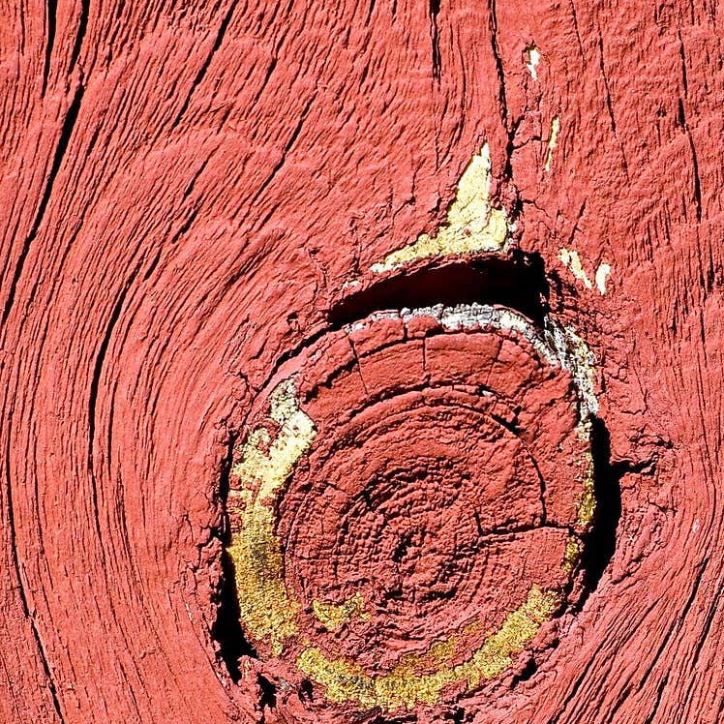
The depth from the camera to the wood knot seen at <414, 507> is 16.3 centimeters.
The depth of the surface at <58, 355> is 16.5 centimeters.
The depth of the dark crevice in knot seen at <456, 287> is 16.0 centimeters.
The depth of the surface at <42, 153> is 16.1 centimeters.
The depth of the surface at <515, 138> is 15.8 centimeters.
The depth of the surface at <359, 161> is 15.8 centimeters.
